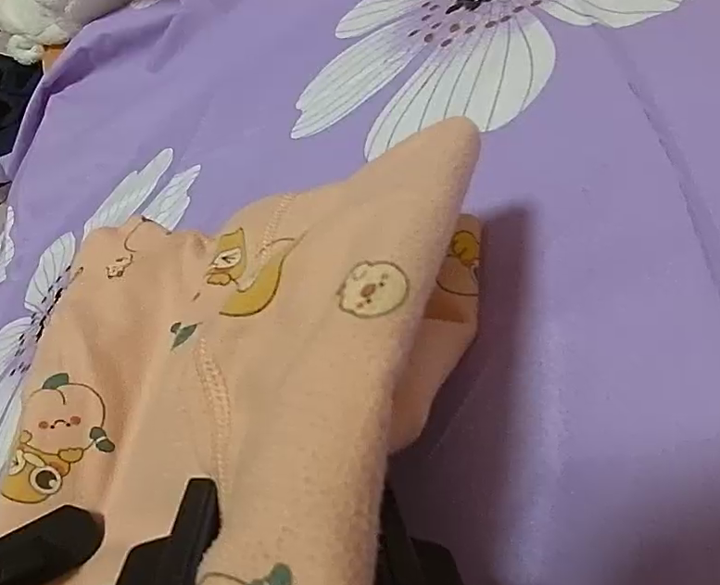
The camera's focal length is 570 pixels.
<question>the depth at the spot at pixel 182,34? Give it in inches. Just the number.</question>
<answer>19</answer>
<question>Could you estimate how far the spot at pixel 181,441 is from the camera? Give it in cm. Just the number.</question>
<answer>14</answer>
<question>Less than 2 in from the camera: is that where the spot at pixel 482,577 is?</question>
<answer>no</answer>
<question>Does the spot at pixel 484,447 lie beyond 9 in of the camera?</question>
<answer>no</answer>
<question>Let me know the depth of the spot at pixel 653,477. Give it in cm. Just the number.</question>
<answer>10</answer>
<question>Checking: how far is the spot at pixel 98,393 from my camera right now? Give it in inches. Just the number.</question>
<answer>7</answer>
